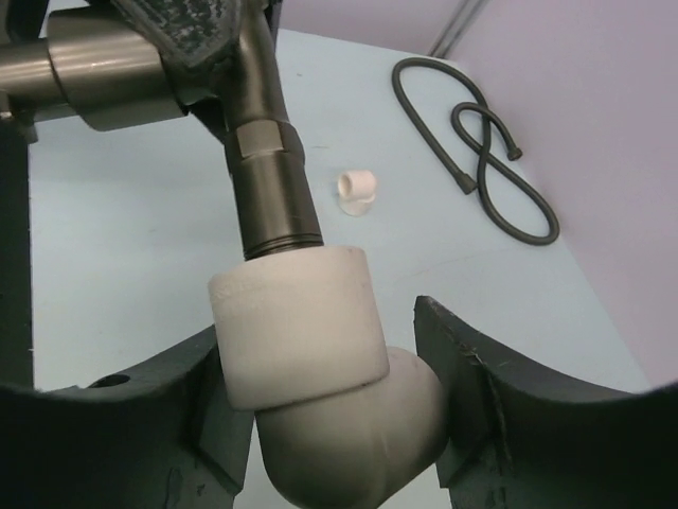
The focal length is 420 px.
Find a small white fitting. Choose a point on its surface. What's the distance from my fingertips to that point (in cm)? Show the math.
Where the fingertips would meet: pixel (340, 304), depth ≈ 14.9 cm
Small white fitting: pixel (357, 192), depth ≈ 46.3 cm
Ahead = object depth − fingertip depth = 46.3 − 14.9 = 31.4 cm
Right of the fingertips ≈ 1.7 cm
Down from the fingertips ≈ -8.9 cm
Distance = √(ahead² + right² + down²) = √(31.4² + 1.7² + (-8.9)²) = 32.7 cm
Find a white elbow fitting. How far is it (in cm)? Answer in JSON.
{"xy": [327, 371], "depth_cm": 8.6}
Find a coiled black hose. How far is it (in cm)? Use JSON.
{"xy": [477, 148], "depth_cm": 67.3}
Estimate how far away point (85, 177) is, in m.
0.39
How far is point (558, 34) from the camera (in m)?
0.64
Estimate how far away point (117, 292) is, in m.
0.35
